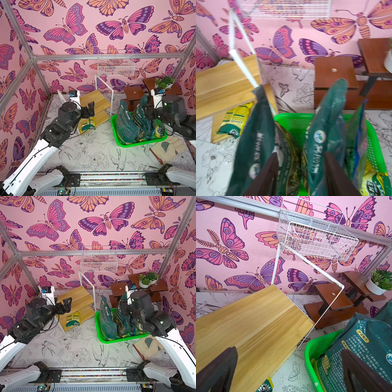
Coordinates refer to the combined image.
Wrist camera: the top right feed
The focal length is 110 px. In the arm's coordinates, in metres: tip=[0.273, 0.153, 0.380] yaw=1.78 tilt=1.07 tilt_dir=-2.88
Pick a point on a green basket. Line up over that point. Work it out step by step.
Green basket: at (293, 119)
Spot straight below the gripper: (307, 167)
Error right in the picture: about -0.064 m
Error up in the picture: about 0.168 m
Picture right, in the arm's axes = (cos(yaw), sin(yaw)) = (cos(1.78), sin(1.78)) = (-0.208, 0.978)
Picture up, in the arm's axes = (-sin(yaw), cos(yaw)) = (-0.978, -0.208)
Move = error right * picture right + error up * picture up = -0.064 * (-0.208, 0.978) + 0.168 * (-0.978, -0.208) = (-0.151, -0.098) m
Target = tip + move = (0.273, 0.153) + (-0.151, -0.098) = (0.122, 0.055) m
Length of the move = sqrt((-0.151)^2 + (-0.098)^2) = 0.180 m
Already lined up (within 0.02 m)? 0.180 >= 0.02, so no
